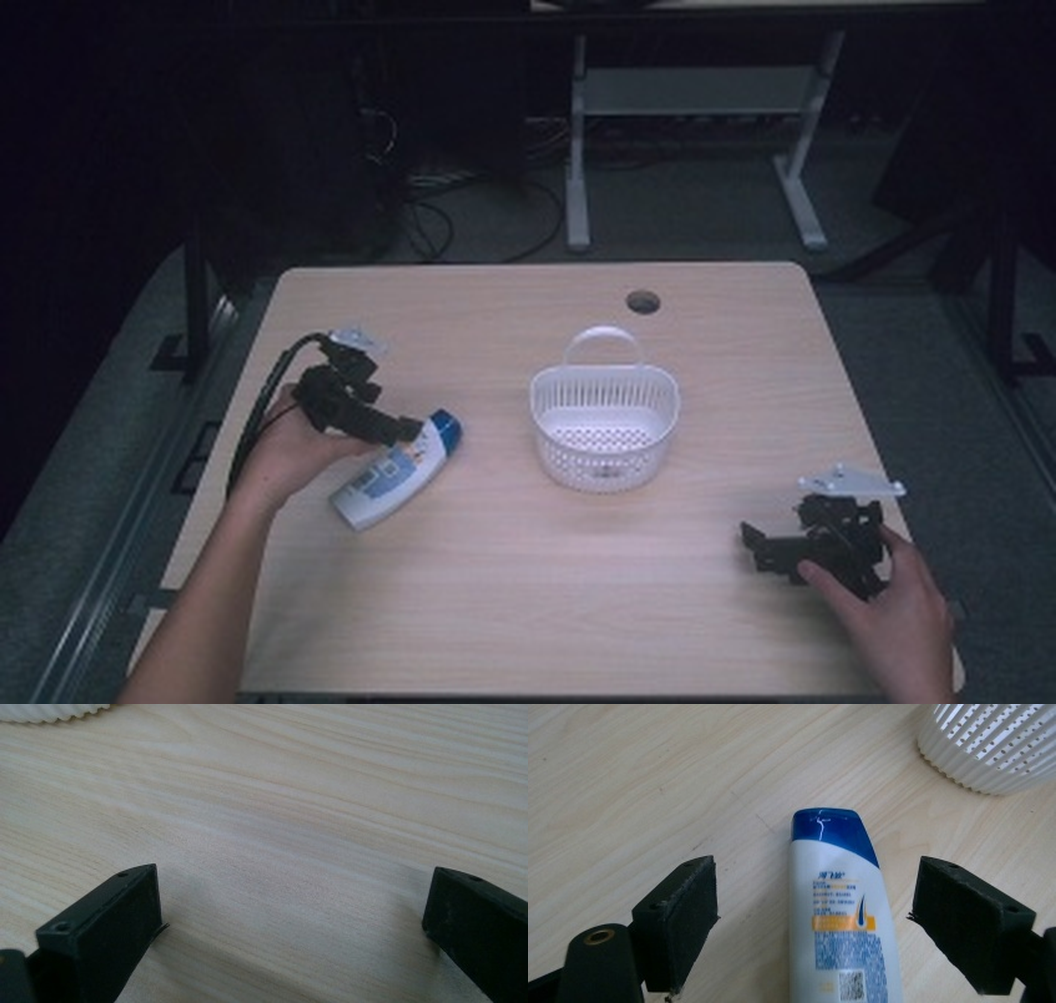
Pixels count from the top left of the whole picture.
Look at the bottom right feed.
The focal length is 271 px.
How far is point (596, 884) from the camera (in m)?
0.173
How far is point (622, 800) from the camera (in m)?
0.191
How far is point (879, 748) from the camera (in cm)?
21.9
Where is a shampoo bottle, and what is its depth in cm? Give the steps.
Pixel: (843, 910)
Endpoints: (790, 905), (888, 905)
Span in pixels = 888 - 790 = 98 px
Physical span ~ 5.5 cm
Depth = focal length * physical span / span in pixels = 271 * 5.5 / 98 = 15.2 cm
